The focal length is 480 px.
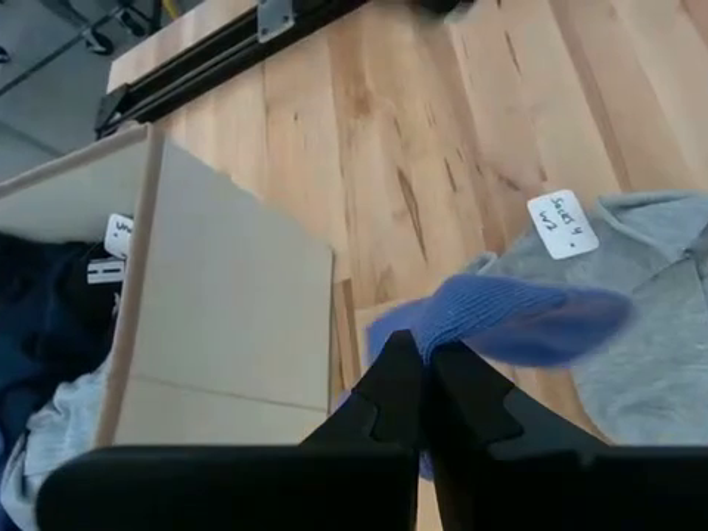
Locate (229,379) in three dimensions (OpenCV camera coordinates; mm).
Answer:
(-74, 69, 290)

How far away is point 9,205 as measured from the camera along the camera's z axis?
370mm

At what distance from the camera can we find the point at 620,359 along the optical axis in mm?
292

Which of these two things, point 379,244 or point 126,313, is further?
point 379,244

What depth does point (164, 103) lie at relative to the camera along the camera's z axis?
2.142 ft

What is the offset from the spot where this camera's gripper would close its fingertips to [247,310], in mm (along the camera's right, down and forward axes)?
(-85, 9, 206)

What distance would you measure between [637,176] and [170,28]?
69.8cm

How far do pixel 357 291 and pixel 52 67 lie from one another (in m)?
3.353

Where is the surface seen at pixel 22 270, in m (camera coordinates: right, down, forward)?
(-0.271, 0.004, 0.402)

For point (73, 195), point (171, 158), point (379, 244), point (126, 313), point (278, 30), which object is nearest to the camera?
point (126, 313)

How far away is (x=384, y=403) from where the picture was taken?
0.226ft

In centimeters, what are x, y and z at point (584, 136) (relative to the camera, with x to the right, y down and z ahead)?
(17.9, -10.0, 36.1)

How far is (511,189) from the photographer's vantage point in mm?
377

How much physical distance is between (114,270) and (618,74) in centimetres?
41.0

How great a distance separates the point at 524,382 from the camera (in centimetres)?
32.2

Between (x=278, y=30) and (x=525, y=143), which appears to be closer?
(x=525, y=143)

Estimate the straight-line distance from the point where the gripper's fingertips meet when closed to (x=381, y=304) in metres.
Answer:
0.291

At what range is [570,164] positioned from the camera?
1.178 feet

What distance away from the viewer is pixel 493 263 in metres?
0.342

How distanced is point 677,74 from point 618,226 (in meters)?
0.143

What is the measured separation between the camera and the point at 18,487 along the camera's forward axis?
308 mm

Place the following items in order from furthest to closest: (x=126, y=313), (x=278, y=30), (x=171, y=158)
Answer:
(x=278, y=30) > (x=171, y=158) > (x=126, y=313)

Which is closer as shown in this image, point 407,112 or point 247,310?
point 247,310

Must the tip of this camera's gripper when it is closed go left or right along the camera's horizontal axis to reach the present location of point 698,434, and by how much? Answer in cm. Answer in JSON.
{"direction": "right", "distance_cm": 18.1}

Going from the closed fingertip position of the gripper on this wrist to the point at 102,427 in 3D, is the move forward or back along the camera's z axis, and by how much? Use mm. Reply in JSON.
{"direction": "forward", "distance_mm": 105}

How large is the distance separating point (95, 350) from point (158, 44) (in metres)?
0.570

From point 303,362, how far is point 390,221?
0.473 ft
